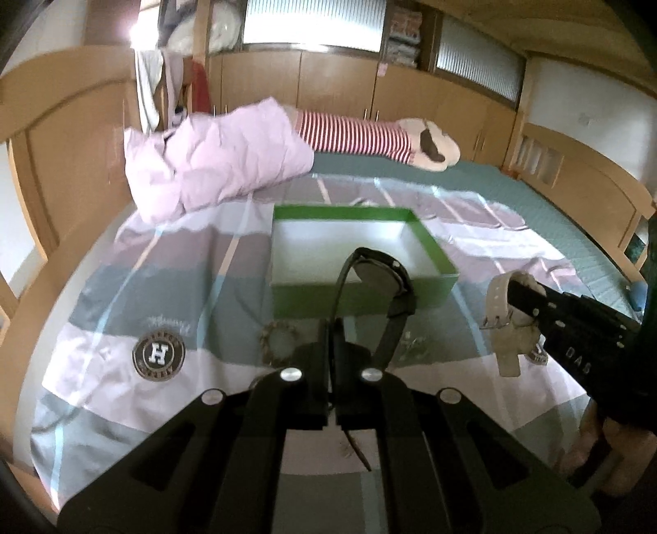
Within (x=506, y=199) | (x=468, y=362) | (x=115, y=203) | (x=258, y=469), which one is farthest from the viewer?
(x=506, y=199)

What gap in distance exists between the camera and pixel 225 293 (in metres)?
0.367

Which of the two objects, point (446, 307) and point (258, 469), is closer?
point (258, 469)

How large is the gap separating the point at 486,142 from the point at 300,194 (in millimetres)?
1419

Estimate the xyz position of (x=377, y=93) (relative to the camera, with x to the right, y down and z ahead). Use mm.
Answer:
(254, -859, 1078)

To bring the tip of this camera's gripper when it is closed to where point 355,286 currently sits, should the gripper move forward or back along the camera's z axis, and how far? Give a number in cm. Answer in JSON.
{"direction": "forward", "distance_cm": 18.9}

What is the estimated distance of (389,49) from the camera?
3.578 ft

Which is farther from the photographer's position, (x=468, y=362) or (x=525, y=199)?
(x=525, y=199)

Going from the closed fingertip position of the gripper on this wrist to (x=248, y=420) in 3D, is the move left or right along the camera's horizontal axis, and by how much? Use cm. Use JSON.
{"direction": "left", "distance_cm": 2.1}

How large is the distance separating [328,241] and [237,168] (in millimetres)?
308

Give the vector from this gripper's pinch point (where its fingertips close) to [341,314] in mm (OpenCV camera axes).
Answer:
(19, 43, 227)

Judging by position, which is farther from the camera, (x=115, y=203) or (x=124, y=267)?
(x=115, y=203)

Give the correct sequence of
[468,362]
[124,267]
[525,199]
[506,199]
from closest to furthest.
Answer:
[468,362]
[124,267]
[506,199]
[525,199]

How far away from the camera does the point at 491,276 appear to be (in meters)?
0.450

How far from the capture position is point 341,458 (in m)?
0.206

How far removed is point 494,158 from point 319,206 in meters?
1.599

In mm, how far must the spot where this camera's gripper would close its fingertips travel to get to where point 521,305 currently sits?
139

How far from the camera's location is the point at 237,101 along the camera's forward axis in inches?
39.61

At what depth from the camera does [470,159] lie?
1362 millimetres

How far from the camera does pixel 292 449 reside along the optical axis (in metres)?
0.210

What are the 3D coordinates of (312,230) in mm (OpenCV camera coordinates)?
(-31, -60, 490)

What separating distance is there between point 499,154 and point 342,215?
1.592 m

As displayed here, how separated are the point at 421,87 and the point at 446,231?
1.012 m

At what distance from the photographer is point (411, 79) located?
3.395 feet

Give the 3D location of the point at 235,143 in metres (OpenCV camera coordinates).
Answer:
(-0.247, -0.311, 0.588)

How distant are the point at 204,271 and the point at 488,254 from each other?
0.612m

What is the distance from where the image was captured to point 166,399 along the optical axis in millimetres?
222
